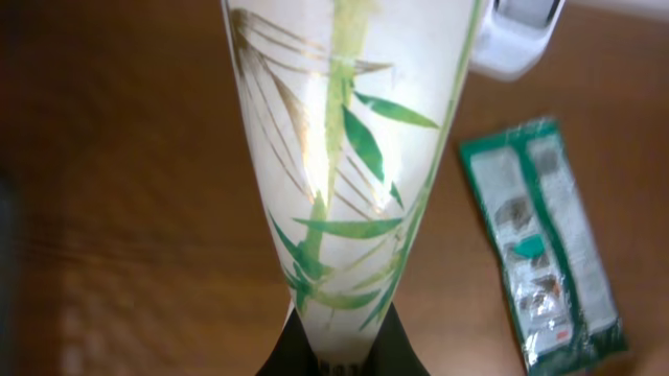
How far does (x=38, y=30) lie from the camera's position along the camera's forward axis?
36.2cm

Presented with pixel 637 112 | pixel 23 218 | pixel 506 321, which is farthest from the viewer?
pixel 637 112

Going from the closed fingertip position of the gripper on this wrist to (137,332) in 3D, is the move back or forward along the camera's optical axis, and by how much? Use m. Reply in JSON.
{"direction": "back", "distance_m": 0.024}

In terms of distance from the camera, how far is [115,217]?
34.9cm

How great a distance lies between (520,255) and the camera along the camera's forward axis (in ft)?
1.281

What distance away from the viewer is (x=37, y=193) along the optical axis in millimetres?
340

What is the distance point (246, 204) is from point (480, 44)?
0.334 metres

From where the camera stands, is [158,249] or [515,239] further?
[515,239]

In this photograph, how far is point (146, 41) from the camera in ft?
1.246

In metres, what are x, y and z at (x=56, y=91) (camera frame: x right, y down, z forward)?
(-0.297, -0.104, 0.357)

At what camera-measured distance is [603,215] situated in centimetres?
44.2

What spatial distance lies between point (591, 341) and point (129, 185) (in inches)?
22.02

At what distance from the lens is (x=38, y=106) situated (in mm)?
352

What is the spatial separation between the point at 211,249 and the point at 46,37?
29.1cm

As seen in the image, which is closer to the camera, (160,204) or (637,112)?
(160,204)

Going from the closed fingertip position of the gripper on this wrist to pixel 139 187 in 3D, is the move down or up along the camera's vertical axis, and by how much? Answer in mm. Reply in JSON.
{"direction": "up", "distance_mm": 35}

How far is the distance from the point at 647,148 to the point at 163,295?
645mm

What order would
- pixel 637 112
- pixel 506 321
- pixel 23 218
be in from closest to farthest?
pixel 506 321 < pixel 23 218 < pixel 637 112

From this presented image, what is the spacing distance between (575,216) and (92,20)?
0.608 m

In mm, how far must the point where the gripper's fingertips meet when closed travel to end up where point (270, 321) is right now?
294

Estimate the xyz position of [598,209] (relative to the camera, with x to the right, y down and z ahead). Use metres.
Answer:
(0.346, 0.027, 0.442)

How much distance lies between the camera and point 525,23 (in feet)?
1.259

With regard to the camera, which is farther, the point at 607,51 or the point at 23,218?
the point at 607,51

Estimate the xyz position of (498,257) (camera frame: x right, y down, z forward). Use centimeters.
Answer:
(19.8, 8.4, 41.1)

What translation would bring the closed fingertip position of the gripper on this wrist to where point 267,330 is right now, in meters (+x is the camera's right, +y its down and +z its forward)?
(-0.072, 0.117, 0.263)

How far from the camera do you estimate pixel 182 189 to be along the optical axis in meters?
0.364

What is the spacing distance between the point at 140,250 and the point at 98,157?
0.355 feet
